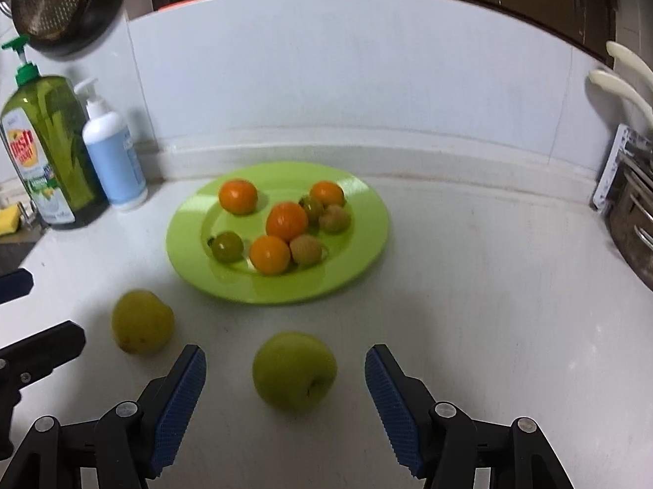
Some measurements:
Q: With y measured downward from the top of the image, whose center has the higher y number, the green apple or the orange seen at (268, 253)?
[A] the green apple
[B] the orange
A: A
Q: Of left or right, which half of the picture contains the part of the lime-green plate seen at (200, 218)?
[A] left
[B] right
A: A
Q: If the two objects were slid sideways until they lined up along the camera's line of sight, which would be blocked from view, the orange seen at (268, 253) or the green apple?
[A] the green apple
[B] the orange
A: B
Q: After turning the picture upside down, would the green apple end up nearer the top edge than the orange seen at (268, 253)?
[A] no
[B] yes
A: B
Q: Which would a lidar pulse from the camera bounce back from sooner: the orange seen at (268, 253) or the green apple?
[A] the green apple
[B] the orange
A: A
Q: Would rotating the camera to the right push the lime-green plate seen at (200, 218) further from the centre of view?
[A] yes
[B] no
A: A
